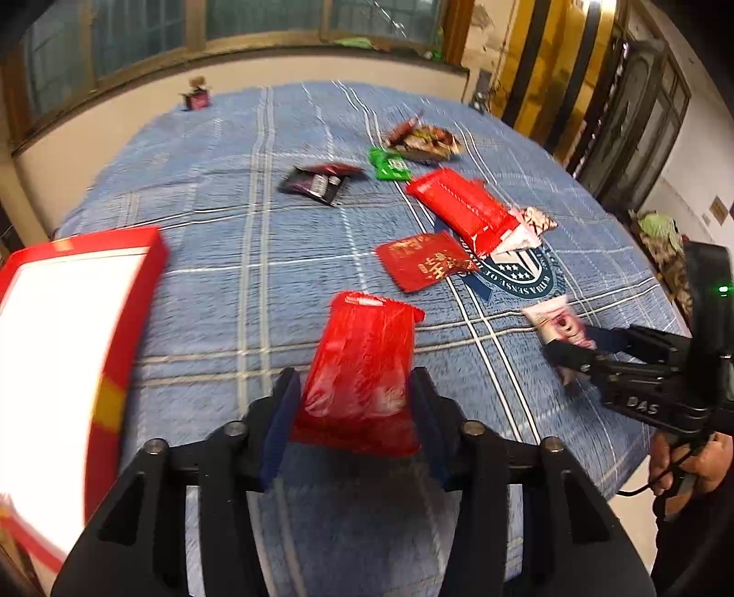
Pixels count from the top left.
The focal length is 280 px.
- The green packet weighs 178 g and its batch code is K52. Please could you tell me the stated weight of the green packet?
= It is 178 g.
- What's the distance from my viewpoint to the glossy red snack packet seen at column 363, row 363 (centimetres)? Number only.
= 13.0
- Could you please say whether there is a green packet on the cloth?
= Yes, there is a small green packet on the cloth.
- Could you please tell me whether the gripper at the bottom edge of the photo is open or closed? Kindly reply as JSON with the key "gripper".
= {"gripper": "open"}
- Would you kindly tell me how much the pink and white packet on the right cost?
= I'm sorry, but the price of that packet can't be told from the photo.
